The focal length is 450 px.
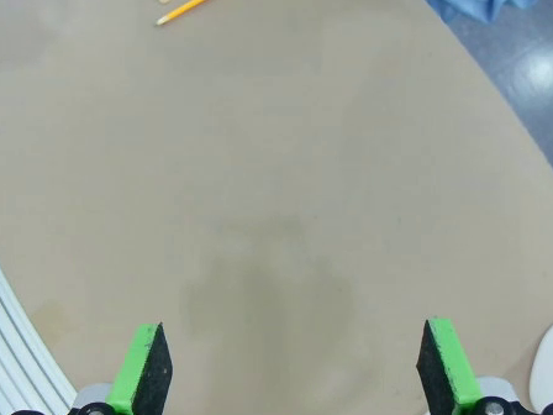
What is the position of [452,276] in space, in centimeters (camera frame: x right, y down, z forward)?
(19.0, 7.5, 45.8)

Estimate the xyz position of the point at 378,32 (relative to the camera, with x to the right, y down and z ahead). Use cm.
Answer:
(11.8, -20.6, 49.2)

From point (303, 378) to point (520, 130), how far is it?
1.260 ft

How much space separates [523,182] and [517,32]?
4.455 feet

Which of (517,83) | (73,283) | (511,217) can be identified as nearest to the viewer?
(73,283)

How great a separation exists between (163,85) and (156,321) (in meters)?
0.252

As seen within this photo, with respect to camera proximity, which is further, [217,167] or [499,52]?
[499,52]

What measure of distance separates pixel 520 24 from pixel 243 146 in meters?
1.566

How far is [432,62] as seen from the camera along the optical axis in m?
0.490

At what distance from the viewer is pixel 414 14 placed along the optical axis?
49.9 cm

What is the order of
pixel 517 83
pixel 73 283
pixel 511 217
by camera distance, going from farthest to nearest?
pixel 517 83, pixel 511 217, pixel 73 283

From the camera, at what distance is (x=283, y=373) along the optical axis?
0.438 metres

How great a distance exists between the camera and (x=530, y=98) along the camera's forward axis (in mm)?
1443

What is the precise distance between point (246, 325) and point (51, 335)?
0.706 feet

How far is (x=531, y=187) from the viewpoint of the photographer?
1.560 feet

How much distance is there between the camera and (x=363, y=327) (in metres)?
0.447

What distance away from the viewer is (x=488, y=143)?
48.0cm

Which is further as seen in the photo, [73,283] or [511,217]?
[511,217]

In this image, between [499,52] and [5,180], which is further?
[499,52]

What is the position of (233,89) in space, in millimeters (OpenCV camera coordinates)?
(-47, -127, 475)

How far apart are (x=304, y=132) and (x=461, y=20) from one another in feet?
4.409

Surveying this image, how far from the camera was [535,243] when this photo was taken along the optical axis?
0.466 m

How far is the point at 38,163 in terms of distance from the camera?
1.495 ft
